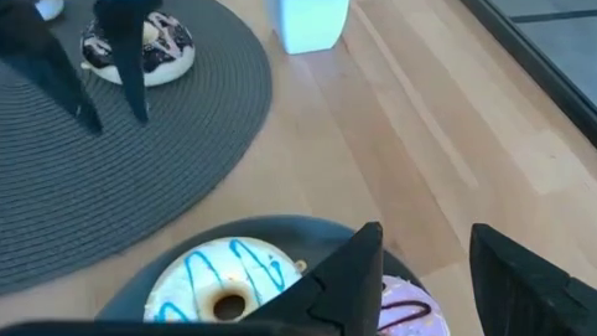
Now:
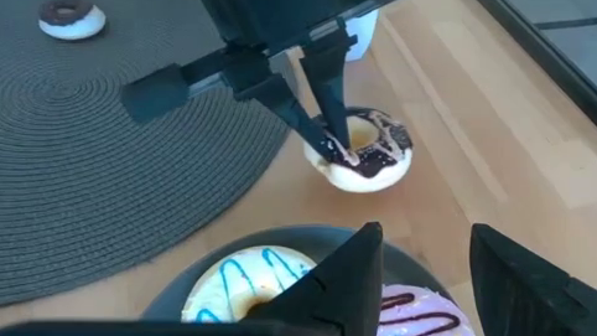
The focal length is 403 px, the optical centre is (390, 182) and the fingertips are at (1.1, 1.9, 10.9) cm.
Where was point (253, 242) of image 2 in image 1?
[221, 233]
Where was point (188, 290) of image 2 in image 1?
[151, 284]
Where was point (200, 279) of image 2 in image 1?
[164, 272]
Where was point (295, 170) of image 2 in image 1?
[266, 160]
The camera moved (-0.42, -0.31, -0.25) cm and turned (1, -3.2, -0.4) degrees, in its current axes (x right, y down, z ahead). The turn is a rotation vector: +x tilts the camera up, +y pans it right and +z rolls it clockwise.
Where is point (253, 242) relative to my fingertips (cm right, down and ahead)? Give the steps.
In image 1: (221, 233)
Lens distortion: small
Without the rotation = (221, 233) rotated by (-1, 3.2, 0.4) degrees = (246, 238)
Shift in x = 246 − 253 = -7 px, too small to triangulate
Estimated depth ≈ 25.0 cm
Right of the camera = (x − centre x) × depth / focal length = (253 − 390) × 25.0 / 403 = -8.5 cm
Down from the camera = (y − centre y) × depth / focal length = (242 − 182) × 25.0 / 403 = 3.7 cm
Offset = (right, down, depth) − fingertips = (-8.5, 3.7, 25.0) − (1.1, 1.9, 10.9) = (-9.6, 1.8, 14.1) cm
Would the fingertips close on that exact spot? no
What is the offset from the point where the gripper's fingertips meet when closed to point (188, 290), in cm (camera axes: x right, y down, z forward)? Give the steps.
In image 1: (151, 284)
Lens distortion: small
Without the rotation = (151, 284) rotated by (-1, 3.2, 0.4) degrees = (179, 287)
Shift in x = 179 − 188 = -9 px, too small to triangulate
Estimated depth ≈ 22.6 cm
Right of the camera = (x − centre x) × depth / focal length = (188 − 390) × 22.6 / 403 = -11.3 cm
Down from the camera = (y − centre y) × depth / focal length = (290 − 182) × 22.6 / 403 = 6.1 cm
Offset = (right, down, depth) − fingertips = (-11.3, 6.1, 22.6) − (1.1, 1.9, 10.9) = (-12.4, 4.2, 11.7) cm
Would the fingertips close on that exact spot? no
